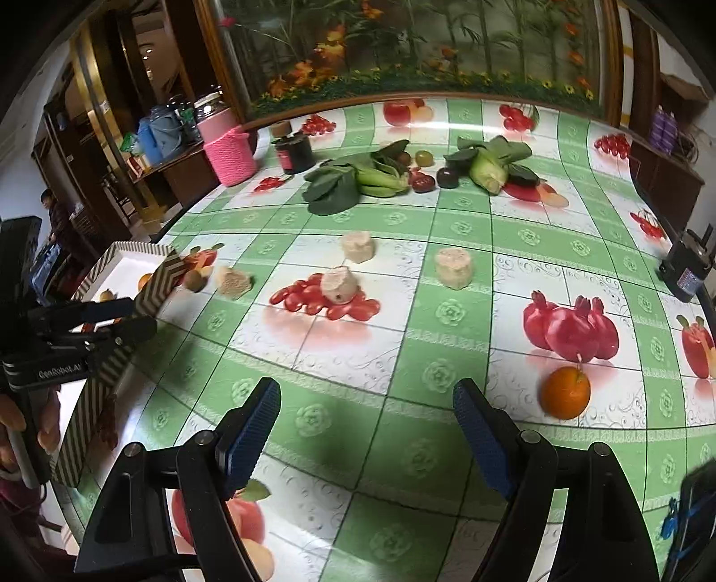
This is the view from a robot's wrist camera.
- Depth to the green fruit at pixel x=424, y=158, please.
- Approximately 32.8 cm.
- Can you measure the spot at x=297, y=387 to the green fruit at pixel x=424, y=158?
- Around 32.3 cm.
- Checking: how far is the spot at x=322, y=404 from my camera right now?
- It's about 16.3 cm away.
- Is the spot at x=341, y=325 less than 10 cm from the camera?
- no
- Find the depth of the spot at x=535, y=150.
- Estimated at 33.2 cm.
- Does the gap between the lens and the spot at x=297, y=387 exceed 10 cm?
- yes
